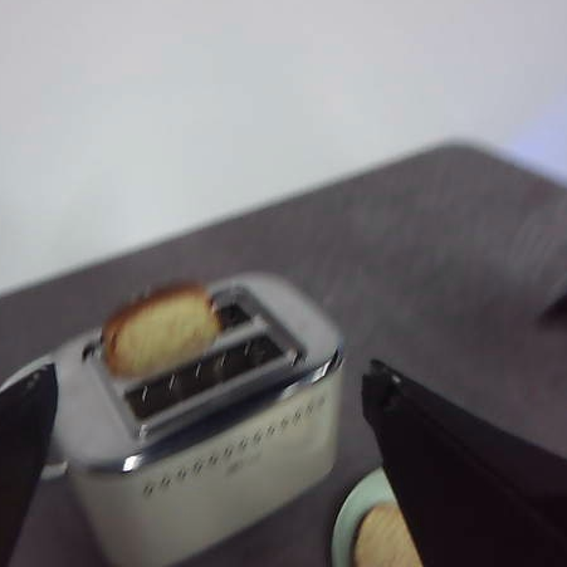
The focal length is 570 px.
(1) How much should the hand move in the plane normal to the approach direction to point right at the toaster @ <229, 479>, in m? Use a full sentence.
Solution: In gripper coordinates, pointing the fingers straight at the toaster @ <229, 479> calls for a shift of 0.015m to the right and 0.262m down.
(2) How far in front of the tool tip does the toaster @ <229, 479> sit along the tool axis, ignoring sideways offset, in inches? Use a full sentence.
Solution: The toaster @ <229, 479> lies ahead of the gripper tips, along the gripper axis, by 10.6in.
